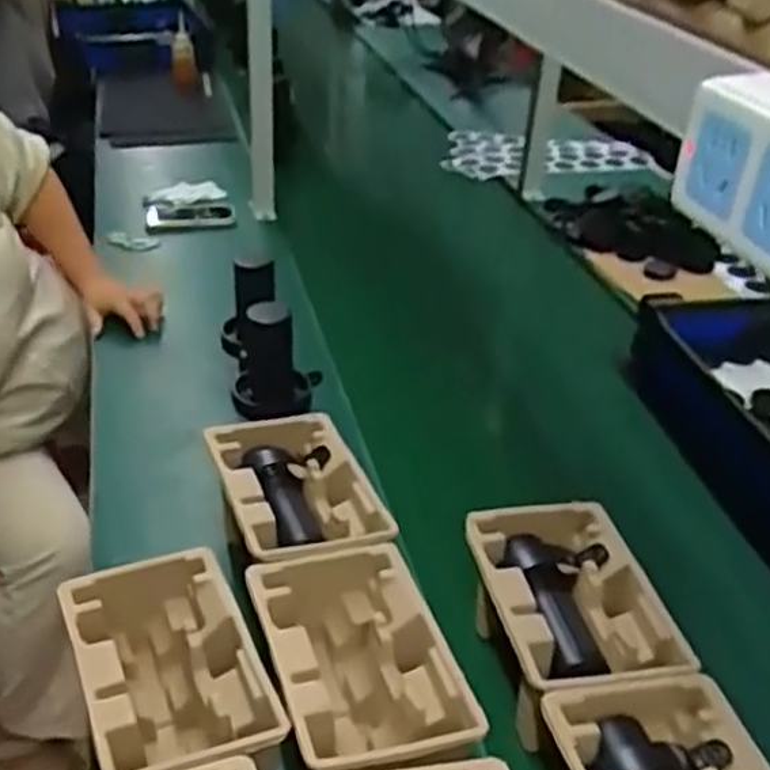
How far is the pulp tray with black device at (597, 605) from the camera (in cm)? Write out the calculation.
Edge pixels: (466, 518), (698, 667)
Physical size ≈ 26.0 cm
Size in pixels = √((698 − 466)² + (667 − 518)²) = 276 px
Focal length ≈ 910 px
Depth = focal length × physical size ÷ size in pixels = 910 × 26.0 ÷ 276 = 85.7 cm
